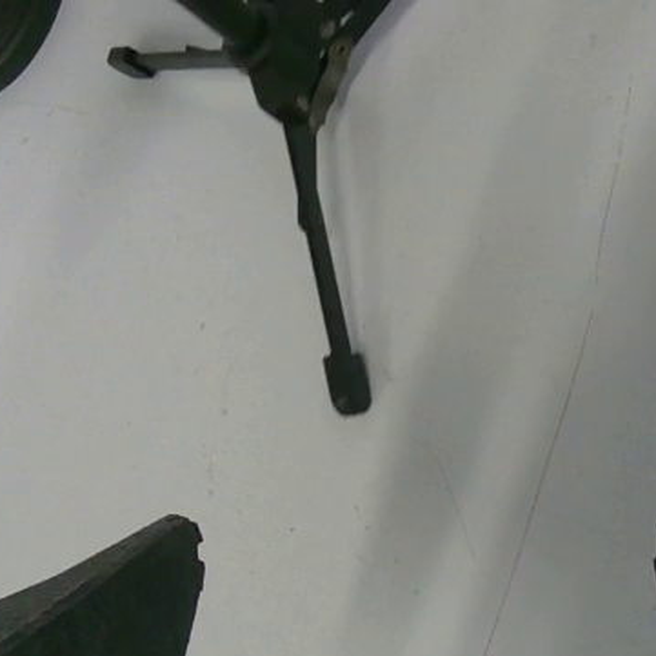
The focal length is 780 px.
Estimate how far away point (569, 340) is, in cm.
24.2
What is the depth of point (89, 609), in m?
0.101
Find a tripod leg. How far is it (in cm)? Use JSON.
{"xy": [346, 364], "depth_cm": 27.2}
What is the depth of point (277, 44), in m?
0.267
